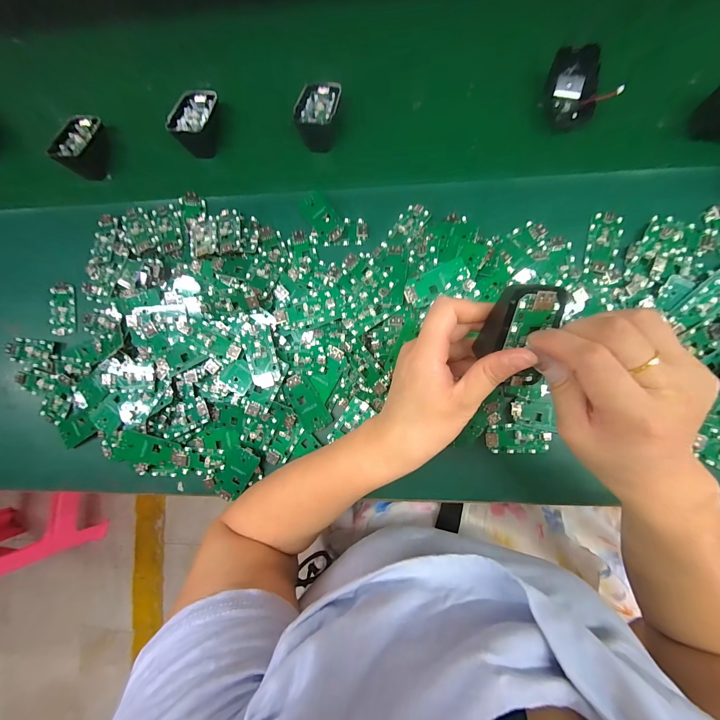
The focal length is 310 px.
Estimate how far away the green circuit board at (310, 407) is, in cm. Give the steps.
Endpoints: (289, 376), (323, 428)
Physical size: about 6.7 cm
Size in the image = sqrt((323 - 289)^2 + (428 - 376)^2) = 62 px
Depth = focal length * physical size / size in the image = 310 * 6.7 / 62 = 33.5 cm
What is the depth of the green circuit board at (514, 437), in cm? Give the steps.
Endpoints: (484, 439), (552, 439)
Physical size: about 7.0 cm
Size in the image = 552 - 484 = 68 px
Depth = focal length * physical size / size in the image = 310 * 7.0 / 68 = 31.9 cm
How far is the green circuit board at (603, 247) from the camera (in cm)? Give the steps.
Endpoints: (609, 212), (597, 274)
Physical size: about 6.6 cm
Size in the image = sqrt((609 - 597)^2 + (274 - 212)^2) = 63 px
Depth = focal length * physical size / size in the image = 310 * 6.6 / 63 = 32.5 cm
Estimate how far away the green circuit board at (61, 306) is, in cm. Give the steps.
Endpoints: (63, 283), (62, 336)
Physical size: about 6.4 cm
Size in the image = sqrt((63 - 62)^2 + (336 - 283)^2) = 53 px
Depth = focal length * physical size / size in the image = 310 * 6.4 / 53 = 37.4 cm
